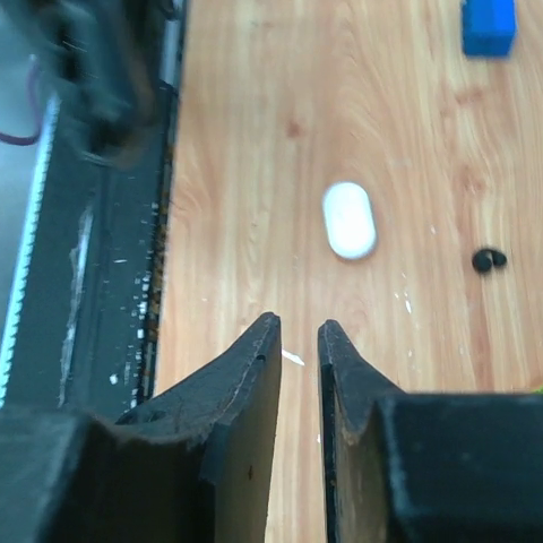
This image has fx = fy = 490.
From the fingertips, the distance to the blue block comes to 15.9 inches.
From the fingertips, the distance to the small curled black earbud comes to 11.4 inches.
